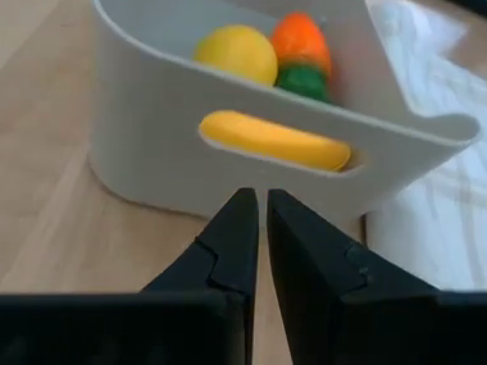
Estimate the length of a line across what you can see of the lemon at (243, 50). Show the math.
Real size ≈ 3.8 cm
Opposite edges: (205, 38), (276, 62)
Apparent size = √((276 − 205)² + (62 − 38)²) = 75 px
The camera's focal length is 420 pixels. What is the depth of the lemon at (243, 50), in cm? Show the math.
Distance from the camera = focal length × real size / apparent size = 420 × 3.8 / 75 = 21.3 cm
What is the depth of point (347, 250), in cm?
7.1
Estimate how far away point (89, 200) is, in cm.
16.5
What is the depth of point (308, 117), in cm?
12.1
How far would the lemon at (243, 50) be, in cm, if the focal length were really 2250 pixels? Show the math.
Distance from the camera = focal length × real size / apparent size = 2250 × 3.8 / 75 = 114.0 cm
